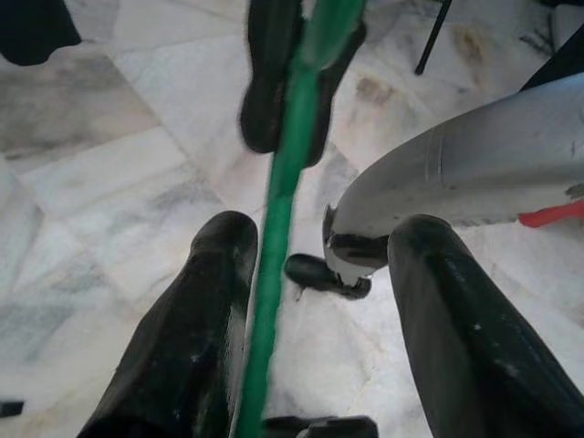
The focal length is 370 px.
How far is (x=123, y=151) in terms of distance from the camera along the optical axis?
2.627 feet

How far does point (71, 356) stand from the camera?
0.650 metres

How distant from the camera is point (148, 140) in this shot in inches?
32.20

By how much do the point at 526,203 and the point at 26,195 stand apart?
2.781 feet

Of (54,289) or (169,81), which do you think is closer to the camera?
(54,289)

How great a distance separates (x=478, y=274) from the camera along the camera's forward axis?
0.071 m

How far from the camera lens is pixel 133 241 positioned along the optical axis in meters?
0.733

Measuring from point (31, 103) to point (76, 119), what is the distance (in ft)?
0.362

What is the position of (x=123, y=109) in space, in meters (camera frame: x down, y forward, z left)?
(-0.258, 0.837, 0.388)

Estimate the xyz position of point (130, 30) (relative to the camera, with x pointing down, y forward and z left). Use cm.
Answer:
(-47.2, 89.7, 40.2)

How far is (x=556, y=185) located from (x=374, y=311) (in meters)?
0.592

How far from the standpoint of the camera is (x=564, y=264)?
3.002 feet

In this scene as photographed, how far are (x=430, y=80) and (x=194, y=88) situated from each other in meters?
0.649

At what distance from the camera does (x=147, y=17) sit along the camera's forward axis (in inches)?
35.98

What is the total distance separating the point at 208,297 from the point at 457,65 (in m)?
1.226

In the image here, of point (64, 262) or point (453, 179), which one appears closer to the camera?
point (453, 179)

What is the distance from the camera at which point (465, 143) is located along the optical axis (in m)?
0.248

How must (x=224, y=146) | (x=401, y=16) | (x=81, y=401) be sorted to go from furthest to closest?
(x=401, y=16), (x=224, y=146), (x=81, y=401)

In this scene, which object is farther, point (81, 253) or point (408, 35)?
point (408, 35)

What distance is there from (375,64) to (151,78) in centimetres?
59.1

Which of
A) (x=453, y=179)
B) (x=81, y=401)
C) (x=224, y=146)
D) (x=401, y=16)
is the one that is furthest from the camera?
(x=401, y=16)

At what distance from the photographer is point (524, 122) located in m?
0.218

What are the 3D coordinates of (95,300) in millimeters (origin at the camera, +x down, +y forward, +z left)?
(150, 686, 371)
